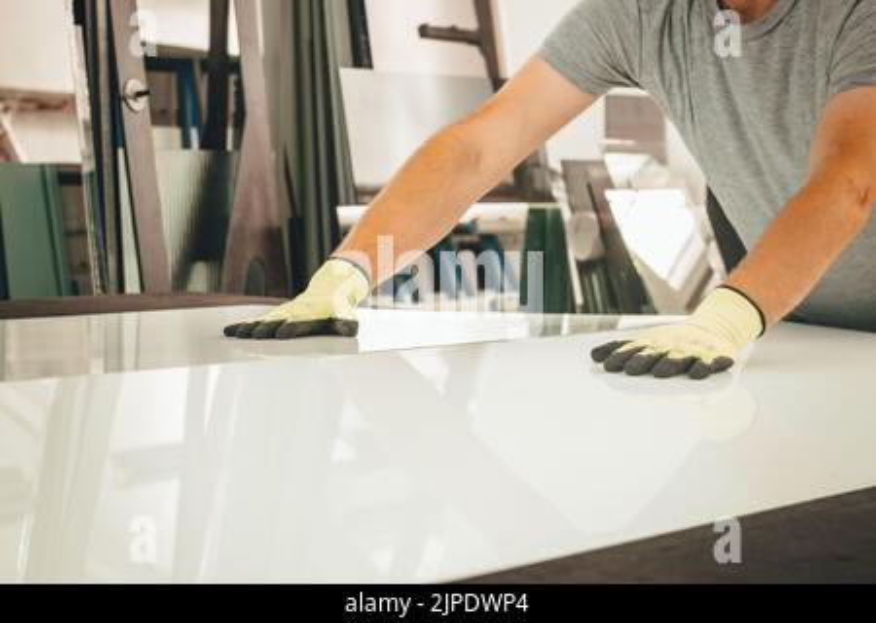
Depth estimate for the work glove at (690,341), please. 183 cm
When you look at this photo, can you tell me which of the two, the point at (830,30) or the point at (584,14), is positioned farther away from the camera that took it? the point at (584,14)
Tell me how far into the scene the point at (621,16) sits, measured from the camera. 230 cm
